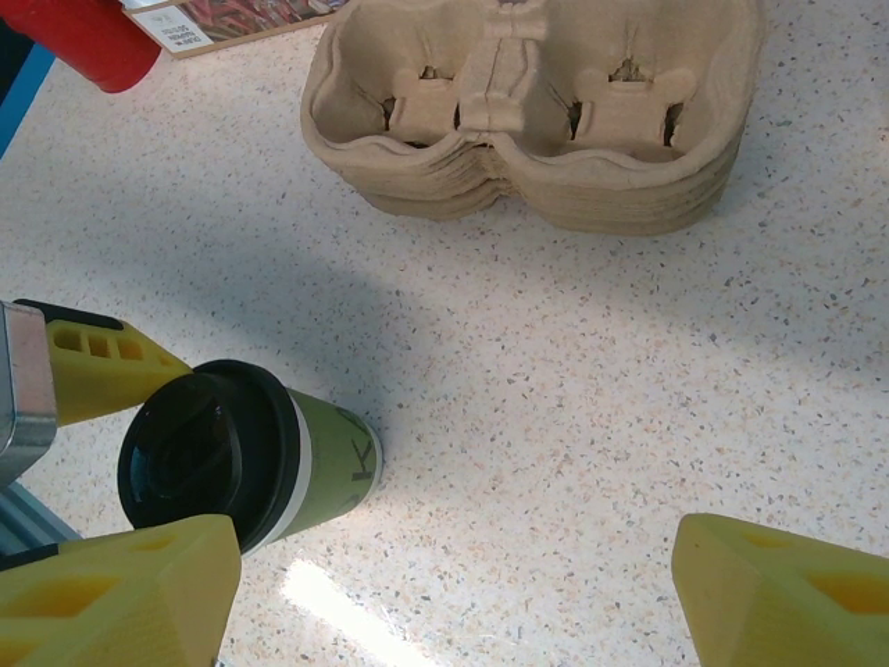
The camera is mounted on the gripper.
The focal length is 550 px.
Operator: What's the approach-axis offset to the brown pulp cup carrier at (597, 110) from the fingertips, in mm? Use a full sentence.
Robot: Along where the gripper points, the separation between its tips and the brown pulp cup carrier at (597, 110) is 226 millimeters.
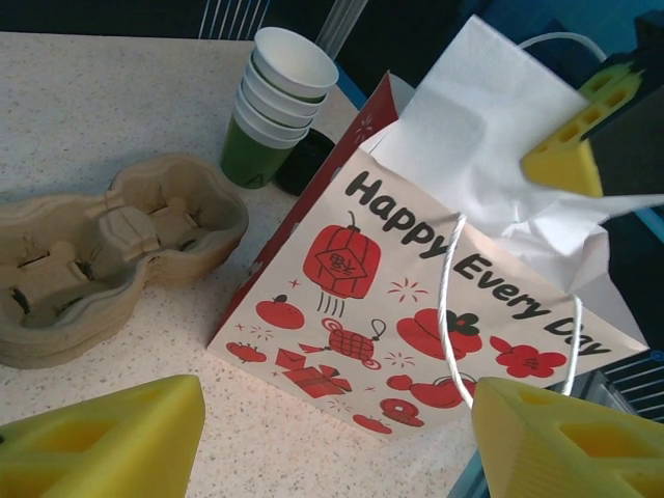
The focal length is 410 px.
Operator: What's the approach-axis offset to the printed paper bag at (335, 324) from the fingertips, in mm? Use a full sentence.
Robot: Along where the gripper points, the separation between its tips and the printed paper bag at (335, 324) is 169 millimeters.
